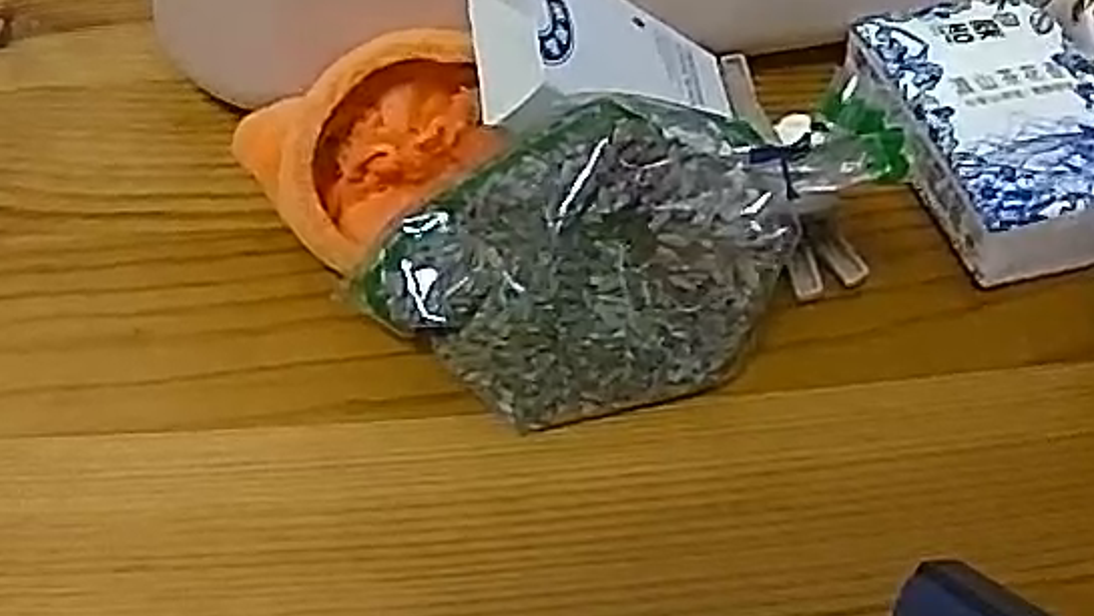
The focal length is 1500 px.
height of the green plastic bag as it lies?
Approximately 0.05 m

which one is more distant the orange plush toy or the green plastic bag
The orange plush toy

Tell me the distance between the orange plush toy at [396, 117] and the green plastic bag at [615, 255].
Approximately 0.06 m

